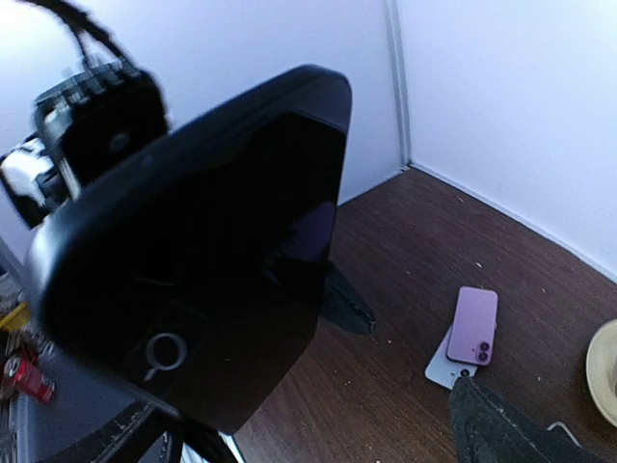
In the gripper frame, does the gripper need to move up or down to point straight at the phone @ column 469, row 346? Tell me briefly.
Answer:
Shift down.
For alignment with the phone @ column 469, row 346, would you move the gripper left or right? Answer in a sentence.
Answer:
Compared with the jaws, the phone @ column 469, row 346 is off to the right.
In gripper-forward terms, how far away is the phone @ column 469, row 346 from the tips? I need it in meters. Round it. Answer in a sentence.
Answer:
Counting only the direction the gripper points, the phone @ column 469, row 346 is ahead of the jaw tips by 0.27 meters.
